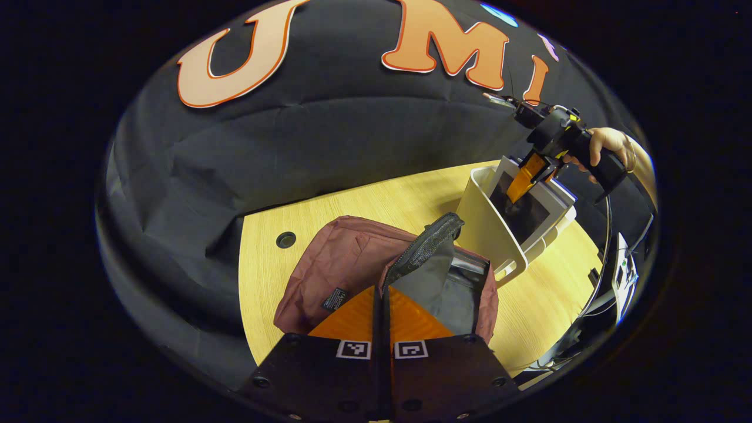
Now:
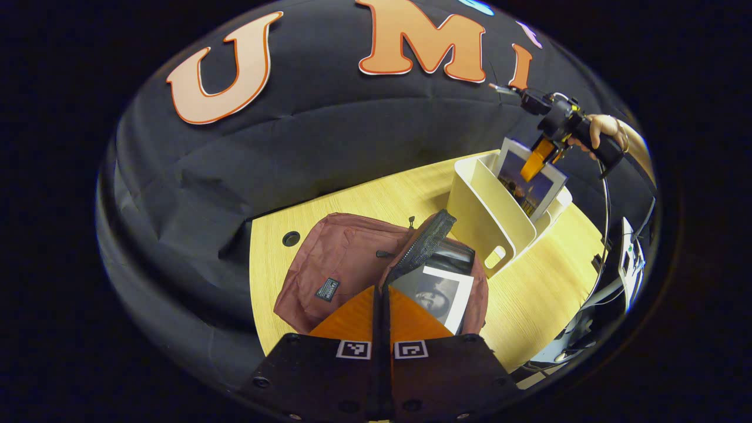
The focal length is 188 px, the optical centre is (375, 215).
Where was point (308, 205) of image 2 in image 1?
[306, 204]
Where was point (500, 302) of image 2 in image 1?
[504, 315]
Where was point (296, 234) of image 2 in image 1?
[291, 235]
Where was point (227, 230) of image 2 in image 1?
[217, 226]
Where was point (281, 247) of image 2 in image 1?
[275, 249]
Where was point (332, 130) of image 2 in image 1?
[342, 124]
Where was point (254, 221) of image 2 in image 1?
[245, 217]
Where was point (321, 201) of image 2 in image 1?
[320, 201]
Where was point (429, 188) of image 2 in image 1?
[435, 195]
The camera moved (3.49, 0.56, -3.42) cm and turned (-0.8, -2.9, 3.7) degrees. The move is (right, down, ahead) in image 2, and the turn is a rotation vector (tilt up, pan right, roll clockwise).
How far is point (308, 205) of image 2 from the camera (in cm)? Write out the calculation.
Match in image 1: (306, 204)
Lens distortion: small
Corrected for the turn = (306, 204) rotated by (0.8, 2.9, -3.7) degrees = (316, 206)
Parallax in x = 316 - 308 = 8 px, too small to triangulate
Estimated depth ~ 60.2 cm
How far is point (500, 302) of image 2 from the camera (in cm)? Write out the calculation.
Match in image 1: (504, 315)
Lens distortion: too large to triangulate
Estimated depth ~ 31.3 cm
